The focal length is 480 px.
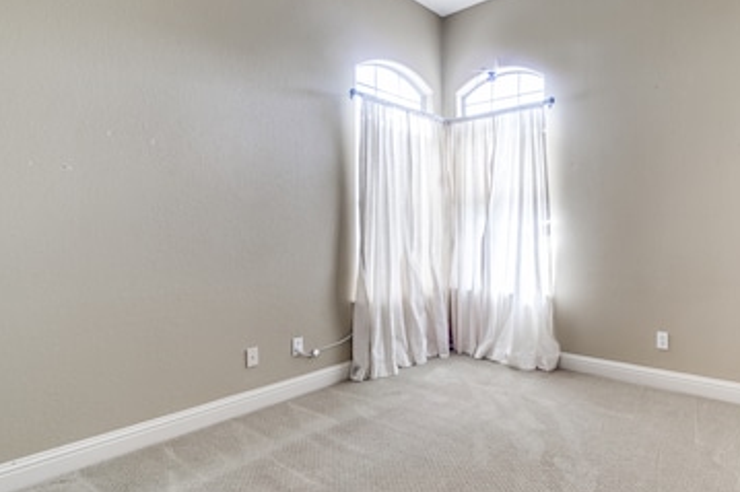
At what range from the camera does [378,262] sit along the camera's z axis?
143 inches

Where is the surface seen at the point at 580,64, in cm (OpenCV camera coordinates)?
(158, -135, 323)

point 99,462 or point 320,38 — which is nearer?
point 99,462

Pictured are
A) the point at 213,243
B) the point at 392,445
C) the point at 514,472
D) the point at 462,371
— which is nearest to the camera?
the point at 514,472

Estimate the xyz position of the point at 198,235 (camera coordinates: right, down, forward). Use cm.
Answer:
(-88, -7, 292)

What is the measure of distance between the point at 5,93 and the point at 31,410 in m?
1.36

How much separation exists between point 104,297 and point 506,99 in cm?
304

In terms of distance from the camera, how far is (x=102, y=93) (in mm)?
2618

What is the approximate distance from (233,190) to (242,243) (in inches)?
12.7

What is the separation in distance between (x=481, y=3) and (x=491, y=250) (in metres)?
2.12

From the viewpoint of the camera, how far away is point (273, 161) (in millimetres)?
3200

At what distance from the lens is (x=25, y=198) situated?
244 cm

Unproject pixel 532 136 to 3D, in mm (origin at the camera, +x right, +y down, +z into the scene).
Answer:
(1295, -855, 3477)

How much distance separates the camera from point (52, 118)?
2489mm

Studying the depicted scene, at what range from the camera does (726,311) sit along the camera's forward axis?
8.34 ft

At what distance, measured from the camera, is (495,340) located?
3779 millimetres

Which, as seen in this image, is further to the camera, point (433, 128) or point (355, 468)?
point (433, 128)

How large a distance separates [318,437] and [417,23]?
10.8ft

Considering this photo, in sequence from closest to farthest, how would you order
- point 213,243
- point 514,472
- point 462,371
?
point 514,472
point 213,243
point 462,371

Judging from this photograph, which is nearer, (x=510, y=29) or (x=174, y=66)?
(x=174, y=66)

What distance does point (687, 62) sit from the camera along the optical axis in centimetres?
266

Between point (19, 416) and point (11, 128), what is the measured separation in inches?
48.4

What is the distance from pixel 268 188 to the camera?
319 centimetres
